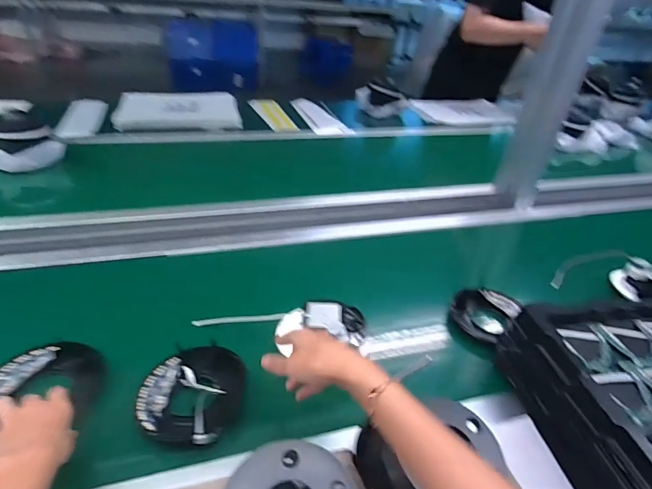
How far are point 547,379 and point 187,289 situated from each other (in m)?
0.676

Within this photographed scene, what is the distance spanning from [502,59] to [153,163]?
1417 millimetres

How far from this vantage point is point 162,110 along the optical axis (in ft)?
4.264

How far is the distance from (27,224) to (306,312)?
711 mm

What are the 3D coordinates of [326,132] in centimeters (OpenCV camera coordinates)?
(0.3, -36.4, 135.2)

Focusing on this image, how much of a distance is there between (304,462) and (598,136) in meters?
1.422

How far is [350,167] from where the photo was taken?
177.7 centimetres

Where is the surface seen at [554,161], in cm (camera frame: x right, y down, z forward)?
(76.4, -27.9, 139.5)

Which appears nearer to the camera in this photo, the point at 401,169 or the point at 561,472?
the point at 561,472

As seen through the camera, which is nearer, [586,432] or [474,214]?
[586,432]

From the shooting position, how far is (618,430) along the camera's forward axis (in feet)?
1.352

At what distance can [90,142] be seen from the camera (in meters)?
1.197

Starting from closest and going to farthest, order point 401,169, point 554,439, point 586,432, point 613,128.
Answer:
point 586,432 → point 554,439 → point 613,128 → point 401,169

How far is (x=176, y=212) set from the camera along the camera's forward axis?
0.999 meters

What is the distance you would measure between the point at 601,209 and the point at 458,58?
1012mm

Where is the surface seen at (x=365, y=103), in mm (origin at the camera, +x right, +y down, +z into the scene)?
(150, -527, 1560)

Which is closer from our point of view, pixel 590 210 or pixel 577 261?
pixel 577 261

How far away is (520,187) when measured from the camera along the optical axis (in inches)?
38.28

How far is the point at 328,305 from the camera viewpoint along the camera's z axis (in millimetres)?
600

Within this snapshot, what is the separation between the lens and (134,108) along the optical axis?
4.156 ft

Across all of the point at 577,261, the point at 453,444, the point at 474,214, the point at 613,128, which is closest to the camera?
the point at 453,444

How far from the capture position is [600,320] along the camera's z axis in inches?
21.91

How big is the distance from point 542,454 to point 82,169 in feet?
4.091
